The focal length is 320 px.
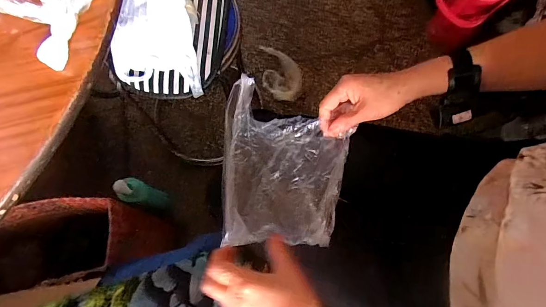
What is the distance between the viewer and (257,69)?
3.674ft

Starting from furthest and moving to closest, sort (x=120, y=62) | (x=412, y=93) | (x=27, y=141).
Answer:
(x=120, y=62) > (x=412, y=93) > (x=27, y=141)

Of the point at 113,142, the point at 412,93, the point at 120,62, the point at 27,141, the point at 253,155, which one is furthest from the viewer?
the point at 113,142

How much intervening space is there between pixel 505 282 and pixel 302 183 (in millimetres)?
237

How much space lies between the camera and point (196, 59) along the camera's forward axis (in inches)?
24.10

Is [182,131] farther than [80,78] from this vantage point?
Yes

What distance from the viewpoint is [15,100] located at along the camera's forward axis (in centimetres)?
28.5

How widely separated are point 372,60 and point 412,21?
0.258 metres

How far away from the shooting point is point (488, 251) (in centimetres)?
33.2

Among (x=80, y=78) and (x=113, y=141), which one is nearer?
(x=80, y=78)

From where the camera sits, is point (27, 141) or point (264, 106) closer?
point (27, 141)

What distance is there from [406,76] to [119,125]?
907mm

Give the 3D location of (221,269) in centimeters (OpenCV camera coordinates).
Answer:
(-5.7, 13.0, 35.9)

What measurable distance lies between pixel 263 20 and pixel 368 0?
0.410 m

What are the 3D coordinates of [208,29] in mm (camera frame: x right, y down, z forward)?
(-130, -251, 647)

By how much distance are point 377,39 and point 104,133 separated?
99.2cm

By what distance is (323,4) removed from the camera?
1236 millimetres

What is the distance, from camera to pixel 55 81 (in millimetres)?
290

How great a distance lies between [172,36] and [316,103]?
1.999 feet

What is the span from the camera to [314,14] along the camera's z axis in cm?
122.9

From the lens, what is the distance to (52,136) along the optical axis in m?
0.277

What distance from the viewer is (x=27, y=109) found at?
0.283 m

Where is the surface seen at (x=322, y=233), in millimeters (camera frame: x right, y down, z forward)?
(66, 107, 427)
